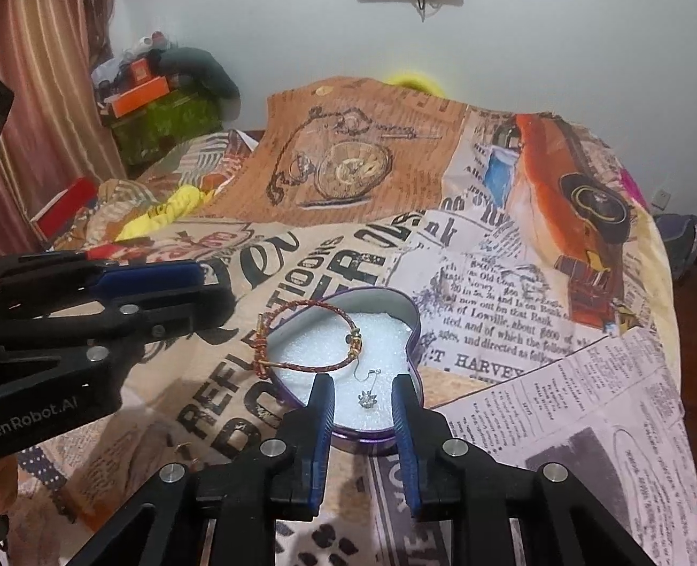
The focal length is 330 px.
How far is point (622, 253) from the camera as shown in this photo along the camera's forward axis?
0.390m

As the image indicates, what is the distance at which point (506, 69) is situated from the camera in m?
0.971

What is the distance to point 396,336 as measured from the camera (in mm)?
206

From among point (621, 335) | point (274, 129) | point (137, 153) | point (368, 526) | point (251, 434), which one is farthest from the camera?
point (137, 153)

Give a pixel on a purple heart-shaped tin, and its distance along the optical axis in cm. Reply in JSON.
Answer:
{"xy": [414, 319], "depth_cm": 20.4}

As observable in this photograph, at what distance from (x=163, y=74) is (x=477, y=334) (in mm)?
1638

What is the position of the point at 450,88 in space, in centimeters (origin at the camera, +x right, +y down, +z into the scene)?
(40.4, -79.9, 113.1)

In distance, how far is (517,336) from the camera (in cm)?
21.3

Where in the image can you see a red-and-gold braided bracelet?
(310, 365)

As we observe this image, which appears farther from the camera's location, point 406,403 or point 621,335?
point 621,335

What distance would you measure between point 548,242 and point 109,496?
21.73 inches

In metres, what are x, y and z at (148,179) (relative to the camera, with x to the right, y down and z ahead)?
(-0.695, -0.368, 0.958)

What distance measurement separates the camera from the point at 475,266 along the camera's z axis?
26.1 centimetres

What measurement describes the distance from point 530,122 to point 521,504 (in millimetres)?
740

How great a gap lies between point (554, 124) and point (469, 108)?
20.1 centimetres

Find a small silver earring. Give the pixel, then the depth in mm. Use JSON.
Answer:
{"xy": [366, 398], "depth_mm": 174}

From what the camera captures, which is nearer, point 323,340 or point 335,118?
point 323,340

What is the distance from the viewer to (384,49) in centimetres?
110.4

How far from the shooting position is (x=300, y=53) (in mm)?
1221

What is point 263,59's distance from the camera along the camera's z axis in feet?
4.201
